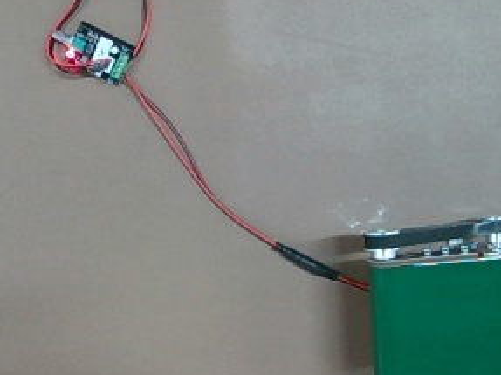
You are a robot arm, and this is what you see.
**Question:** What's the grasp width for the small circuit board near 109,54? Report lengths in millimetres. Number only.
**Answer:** 49

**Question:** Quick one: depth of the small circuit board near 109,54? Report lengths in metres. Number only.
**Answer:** 0.547

